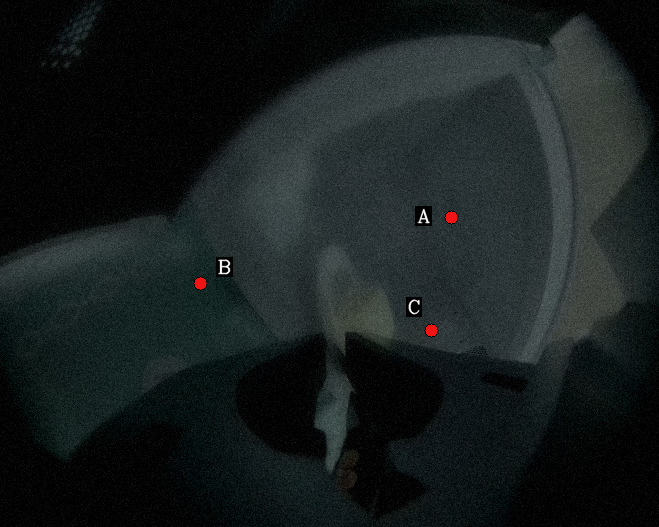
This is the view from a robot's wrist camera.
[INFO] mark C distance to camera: 22.9 cm.
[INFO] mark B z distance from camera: 7.9 cm.
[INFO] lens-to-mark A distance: 21.8 cm.
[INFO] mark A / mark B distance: 32.6 cm.
